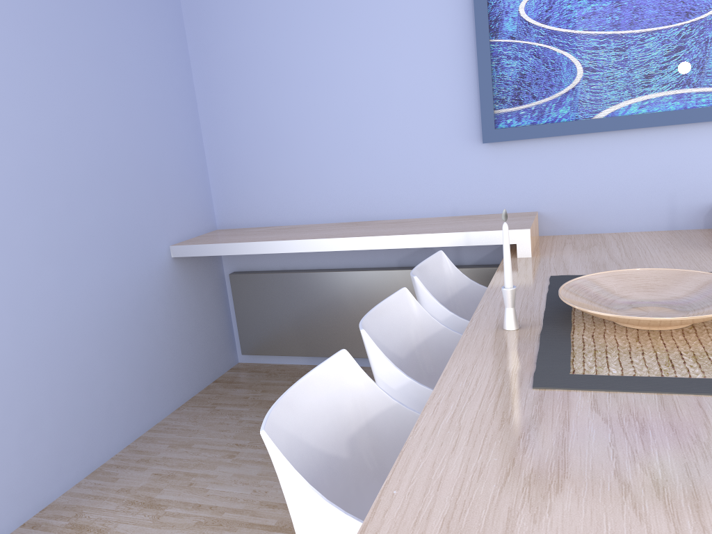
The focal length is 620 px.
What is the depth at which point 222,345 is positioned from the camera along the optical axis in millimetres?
3661

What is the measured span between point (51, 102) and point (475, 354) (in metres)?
2.03

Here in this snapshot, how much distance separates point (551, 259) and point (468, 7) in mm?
1263

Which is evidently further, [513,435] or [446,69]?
[446,69]

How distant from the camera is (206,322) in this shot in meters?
3.52

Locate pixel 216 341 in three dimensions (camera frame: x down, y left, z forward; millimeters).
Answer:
(433, 816, 3609)

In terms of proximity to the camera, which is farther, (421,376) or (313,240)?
(313,240)

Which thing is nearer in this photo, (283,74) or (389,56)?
(389,56)

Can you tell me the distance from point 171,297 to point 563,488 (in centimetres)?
259

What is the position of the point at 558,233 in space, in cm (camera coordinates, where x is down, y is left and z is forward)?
(-16, -98, 299)

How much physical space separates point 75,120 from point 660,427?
2506 mm

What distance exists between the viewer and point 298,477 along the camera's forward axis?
1152 mm

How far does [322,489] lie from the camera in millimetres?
1401

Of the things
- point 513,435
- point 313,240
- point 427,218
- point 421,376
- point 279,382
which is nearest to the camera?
point 513,435

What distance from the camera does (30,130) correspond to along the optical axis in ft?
8.00

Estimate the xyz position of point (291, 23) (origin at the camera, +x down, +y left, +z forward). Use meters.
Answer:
(-1.26, 0.33, 3.19)

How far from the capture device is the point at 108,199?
2827 mm

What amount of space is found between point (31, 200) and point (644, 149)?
262cm

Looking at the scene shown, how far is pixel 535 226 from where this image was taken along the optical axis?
282 cm

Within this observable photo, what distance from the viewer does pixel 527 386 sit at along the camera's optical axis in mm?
1395

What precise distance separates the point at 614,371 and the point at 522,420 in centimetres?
32

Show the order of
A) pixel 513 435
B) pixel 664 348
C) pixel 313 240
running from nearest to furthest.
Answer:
pixel 513 435 → pixel 664 348 → pixel 313 240

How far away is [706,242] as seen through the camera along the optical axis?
2.53 meters
